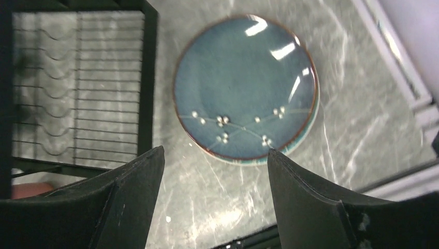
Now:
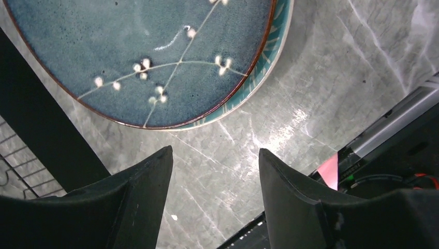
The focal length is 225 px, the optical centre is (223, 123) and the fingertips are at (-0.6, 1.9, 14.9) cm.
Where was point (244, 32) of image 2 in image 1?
[283, 133]
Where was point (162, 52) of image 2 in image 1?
[237, 119]
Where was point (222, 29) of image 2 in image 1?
[273, 126]
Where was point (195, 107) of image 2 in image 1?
[242, 153]
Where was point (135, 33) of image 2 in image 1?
[229, 104]
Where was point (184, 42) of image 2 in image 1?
[251, 121]
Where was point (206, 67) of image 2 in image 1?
[256, 137]
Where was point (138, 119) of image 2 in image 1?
[205, 143]
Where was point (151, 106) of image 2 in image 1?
[216, 141]
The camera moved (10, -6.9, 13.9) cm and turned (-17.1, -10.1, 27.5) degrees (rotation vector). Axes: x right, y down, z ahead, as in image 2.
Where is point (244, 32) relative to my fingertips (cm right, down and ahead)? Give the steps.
Same point in image 1: (283, 133)
Lens distortion: small
With the camera's turn undone = (283, 133) rotated by (17.1, 10.1, -27.5) degrees = (312, 22)
Parallax in x = 312 - 244 = 68 px
Pixels from centre = 312 - 223 = 89 px
Depth = (focal length × move right - pixels from centre × move ahead) / parallax = (225 × 10 - 89 × 13.9) / 68 = (2250 - 1237.1) / 68 = 1012.9 / 68 = 14.9 cm
Right of the camera = (x - centre x) × depth / focal length = (244 - 223) × 14.9 / 225 = 1.4 cm
Down from the camera = (y - centre y) × depth / focal length = (32 - 123) × 14.9 / 225 = -6.0 cm
Offset = (right, down, depth) - fingertips = (1.4, -6.0, 14.9) - (-0.6, 1.9, 14.9) = (2.0, -7.9, 0.0) cm
Is that point where the fingertips would close? no
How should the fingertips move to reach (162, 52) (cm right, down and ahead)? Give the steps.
Same point in image 1: (237, 119)
Lens distortion: small
With the camera's turn undone = (237, 119) rotated by (17.1, 10.1, -27.5) degrees = (258, 34)
Parallax in x = 258 - 162 = 96 px
Pixels from centre = 258 - 223 = 35 px
Depth = (focal length × move right - pixels from centre × move ahead) / parallax = (225 × 10 - 35 × 13.9) / 96 = (2250 - 486.5) / 96 = 1763.5 / 96 = 18.4 cm
Right of the camera = (x - centre x) × depth / focal length = (162 - 223) × 18.4 / 225 = -5.0 cm
Down from the camera = (y - centre y) × depth / focal length = (52 - 123) × 18.4 / 225 = -5.8 cm
Offset = (right, down, depth) - fingertips = (-5.0, -5.8, 18.4) - (-0.6, 1.9, 14.9) = (-4.4, -7.7, 3.5) cm
Is that point where the fingertips would close? no
